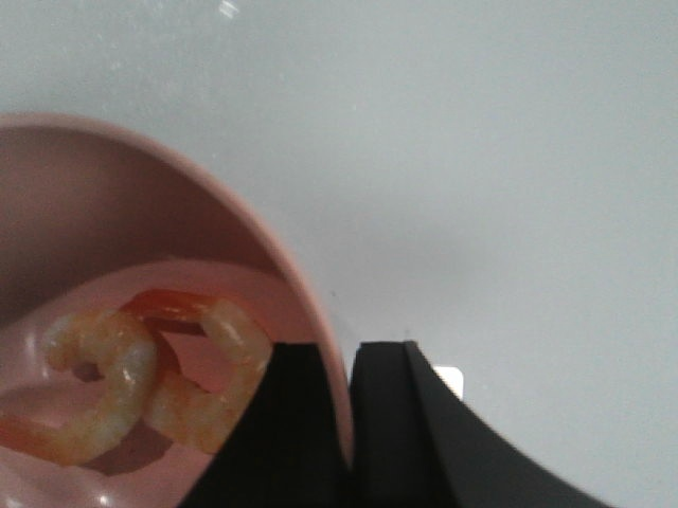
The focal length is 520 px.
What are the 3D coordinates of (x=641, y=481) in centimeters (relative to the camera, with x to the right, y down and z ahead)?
(11.3, 8.8, 19.4)

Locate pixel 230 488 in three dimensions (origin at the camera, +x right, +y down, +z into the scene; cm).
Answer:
(-1.4, 3.2, 6.9)

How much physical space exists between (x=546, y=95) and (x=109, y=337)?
0.559 ft

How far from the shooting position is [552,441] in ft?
0.630

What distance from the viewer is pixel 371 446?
0.262 feet

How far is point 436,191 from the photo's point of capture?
0.188m

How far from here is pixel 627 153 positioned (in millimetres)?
191

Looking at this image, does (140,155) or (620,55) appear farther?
(620,55)

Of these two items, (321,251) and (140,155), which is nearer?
(140,155)

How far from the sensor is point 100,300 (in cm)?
17.1

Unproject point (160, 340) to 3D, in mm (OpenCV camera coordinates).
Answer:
(-58, 32, 172)

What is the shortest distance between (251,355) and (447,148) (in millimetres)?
99

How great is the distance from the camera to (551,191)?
19.0 cm

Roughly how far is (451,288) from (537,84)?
0.080 m

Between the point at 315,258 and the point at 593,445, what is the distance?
12.3 cm

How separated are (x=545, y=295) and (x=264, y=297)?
0.332ft

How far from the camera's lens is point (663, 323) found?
0.193 meters

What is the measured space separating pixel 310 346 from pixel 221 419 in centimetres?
7.7

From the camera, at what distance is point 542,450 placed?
19.2 centimetres

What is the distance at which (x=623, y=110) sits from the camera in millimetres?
191

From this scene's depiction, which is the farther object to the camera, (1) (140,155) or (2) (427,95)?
(2) (427,95)
